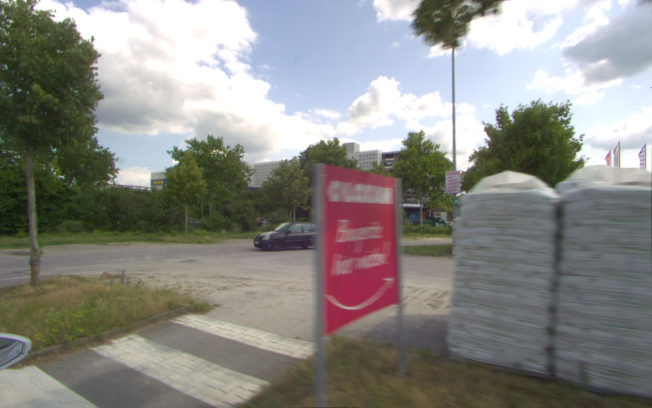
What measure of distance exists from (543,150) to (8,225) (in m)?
34.3

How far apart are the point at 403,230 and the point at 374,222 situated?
40cm

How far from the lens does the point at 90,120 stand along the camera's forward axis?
6.24 metres

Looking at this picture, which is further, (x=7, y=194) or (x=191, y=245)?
(x=7, y=194)

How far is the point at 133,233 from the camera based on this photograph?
891 inches

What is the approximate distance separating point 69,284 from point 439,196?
148 ft

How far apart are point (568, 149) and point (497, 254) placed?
15.5m

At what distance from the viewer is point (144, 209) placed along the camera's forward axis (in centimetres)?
2793

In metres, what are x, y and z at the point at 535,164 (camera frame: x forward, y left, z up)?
(15.82, -9.93, 2.08)

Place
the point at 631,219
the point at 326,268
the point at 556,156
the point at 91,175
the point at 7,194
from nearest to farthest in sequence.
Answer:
the point at 631,219 → the point at 326,268 → the point at 556,156 → the point at 7,194 → the point at 91,175

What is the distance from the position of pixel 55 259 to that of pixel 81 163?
25.4 meters

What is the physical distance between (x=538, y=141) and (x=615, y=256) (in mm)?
14691

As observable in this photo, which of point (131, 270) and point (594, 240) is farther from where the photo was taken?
point (131, 270)

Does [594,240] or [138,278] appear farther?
[138,278]

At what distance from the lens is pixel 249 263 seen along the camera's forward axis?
1152 cm

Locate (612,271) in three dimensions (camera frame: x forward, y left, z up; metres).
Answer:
(2.50, -2.14, -0.44)

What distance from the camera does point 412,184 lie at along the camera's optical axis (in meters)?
48.2

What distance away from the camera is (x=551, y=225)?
2.80 metres

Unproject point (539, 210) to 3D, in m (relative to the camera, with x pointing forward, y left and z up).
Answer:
(2.82, -1.80, 0.00)

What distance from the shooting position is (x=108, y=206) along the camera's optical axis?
89.3 ft

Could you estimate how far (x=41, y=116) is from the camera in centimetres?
581

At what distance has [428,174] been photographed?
153ft

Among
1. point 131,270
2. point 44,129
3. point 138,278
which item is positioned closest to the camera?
point 44,129
